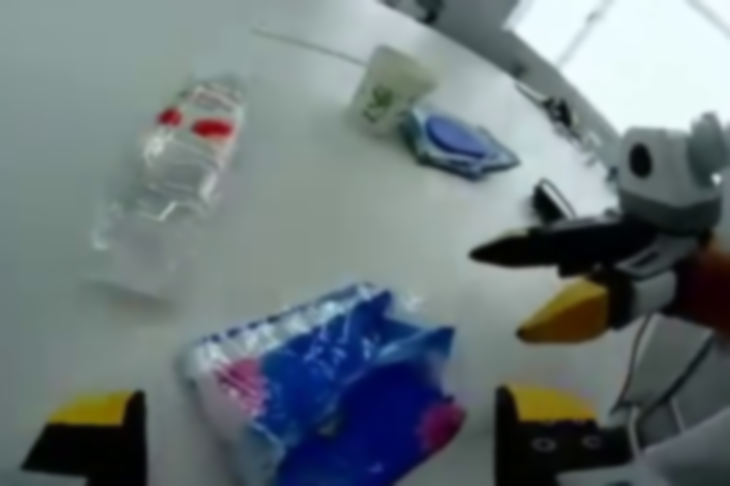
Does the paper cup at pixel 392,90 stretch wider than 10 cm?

no

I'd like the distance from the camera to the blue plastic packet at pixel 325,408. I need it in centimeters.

16.0 cm

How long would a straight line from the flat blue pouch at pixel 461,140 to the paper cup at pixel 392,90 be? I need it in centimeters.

16.5 cm

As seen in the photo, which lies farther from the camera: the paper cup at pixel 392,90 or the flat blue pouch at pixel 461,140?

the flat blue pouch

